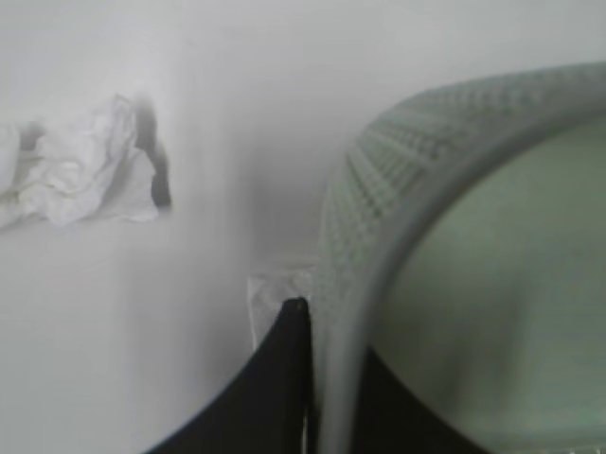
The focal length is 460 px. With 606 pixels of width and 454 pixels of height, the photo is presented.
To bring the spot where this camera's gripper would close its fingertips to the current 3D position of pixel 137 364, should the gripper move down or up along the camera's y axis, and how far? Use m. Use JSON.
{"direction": "down", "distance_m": 0.030}

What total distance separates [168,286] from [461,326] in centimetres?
11.5

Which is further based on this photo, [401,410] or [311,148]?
[311,148]

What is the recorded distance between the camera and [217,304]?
7.69 inches

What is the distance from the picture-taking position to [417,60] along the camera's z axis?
19.1cm

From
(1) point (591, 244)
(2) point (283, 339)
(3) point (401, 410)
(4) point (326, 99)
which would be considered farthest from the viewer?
(4) point (326, 99)

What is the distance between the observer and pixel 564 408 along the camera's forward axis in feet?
0.575

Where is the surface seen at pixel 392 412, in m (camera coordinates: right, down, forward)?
(0.013, 0.030, 0.071)

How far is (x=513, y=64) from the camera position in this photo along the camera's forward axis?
0.197m

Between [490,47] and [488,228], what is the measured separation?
84mm

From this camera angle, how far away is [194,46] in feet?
0.586

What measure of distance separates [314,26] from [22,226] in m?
0.136

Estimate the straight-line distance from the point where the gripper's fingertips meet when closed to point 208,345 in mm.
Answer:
92

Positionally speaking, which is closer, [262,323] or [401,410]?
[401,410]

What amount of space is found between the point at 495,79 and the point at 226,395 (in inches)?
6.83

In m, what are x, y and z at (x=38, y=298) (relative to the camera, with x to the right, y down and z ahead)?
(-0.104, 0.033, 0.183)

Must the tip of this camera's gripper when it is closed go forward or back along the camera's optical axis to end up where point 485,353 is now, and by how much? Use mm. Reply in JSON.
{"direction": "forward", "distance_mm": 46}

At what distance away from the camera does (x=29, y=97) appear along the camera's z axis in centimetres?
17.2

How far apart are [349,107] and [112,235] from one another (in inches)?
4.25

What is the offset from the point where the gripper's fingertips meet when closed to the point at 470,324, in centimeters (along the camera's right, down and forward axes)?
(5.5, 0.6, 4.3)

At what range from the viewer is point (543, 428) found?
0.176 meters

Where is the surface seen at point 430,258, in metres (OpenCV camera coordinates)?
(0.042, 0.015, 0.157)

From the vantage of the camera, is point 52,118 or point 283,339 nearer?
point 283,339

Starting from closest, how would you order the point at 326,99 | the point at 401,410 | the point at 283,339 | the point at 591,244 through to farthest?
the point at 401,410 < the point at 283,339 < the point at 591,244 < the point at 326,99

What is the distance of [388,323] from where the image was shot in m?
0.155

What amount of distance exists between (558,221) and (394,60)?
88 millimetres

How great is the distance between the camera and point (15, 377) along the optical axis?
187 mm
